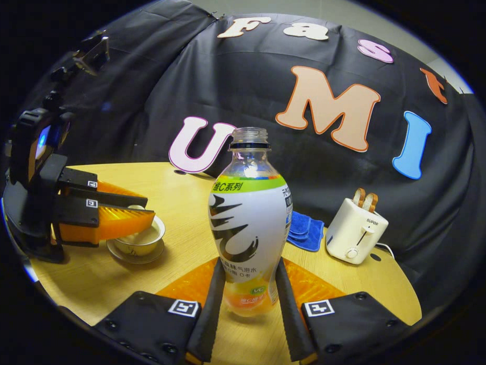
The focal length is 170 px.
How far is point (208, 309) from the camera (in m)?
0.065
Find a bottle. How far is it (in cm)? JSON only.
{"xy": [250, 203], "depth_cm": 9.5}
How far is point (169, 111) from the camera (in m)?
0.775
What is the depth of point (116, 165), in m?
0.503
